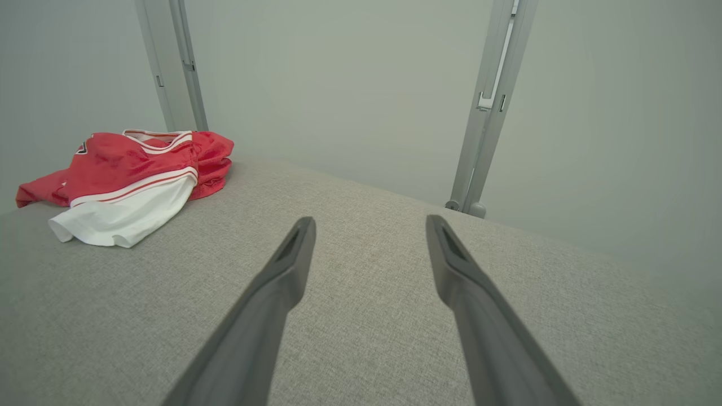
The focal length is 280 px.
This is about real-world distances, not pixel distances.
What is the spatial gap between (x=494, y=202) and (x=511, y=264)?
358 mm

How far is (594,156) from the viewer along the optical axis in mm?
502

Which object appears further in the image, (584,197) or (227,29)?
(227,29)

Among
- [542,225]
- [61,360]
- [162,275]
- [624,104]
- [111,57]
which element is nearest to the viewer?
[61,360]

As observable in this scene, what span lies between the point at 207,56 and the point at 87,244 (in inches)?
28.38

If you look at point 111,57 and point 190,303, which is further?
point 111,57

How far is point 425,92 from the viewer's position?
589mm

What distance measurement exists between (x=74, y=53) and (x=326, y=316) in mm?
1026

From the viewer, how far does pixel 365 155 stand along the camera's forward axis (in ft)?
2.36

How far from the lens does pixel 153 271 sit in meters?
0.27

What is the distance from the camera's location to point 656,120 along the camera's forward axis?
440mm

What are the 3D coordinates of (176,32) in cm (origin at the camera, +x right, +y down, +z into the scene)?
(-54.3, -50.3, 80.2)

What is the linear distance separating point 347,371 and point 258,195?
27.9 centimetres

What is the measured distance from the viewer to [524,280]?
28.0cm

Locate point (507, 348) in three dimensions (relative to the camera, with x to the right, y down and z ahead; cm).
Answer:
(3.3, 3.3, 6.1)

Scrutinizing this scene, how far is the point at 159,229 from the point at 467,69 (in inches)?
22.65

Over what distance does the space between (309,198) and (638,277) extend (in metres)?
0.41

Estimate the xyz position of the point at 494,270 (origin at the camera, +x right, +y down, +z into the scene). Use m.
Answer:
(0.143, 0.072, 0.291)

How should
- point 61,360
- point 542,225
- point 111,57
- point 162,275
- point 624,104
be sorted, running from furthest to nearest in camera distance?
point 111,57 > point 542,225 > point 624,104 > point 162,275 > point 61,360

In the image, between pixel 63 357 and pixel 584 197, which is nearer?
pixel 63 357

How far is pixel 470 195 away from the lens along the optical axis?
2.108 feet

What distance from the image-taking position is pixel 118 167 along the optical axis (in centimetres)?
35.8

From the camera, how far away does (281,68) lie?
720 mm
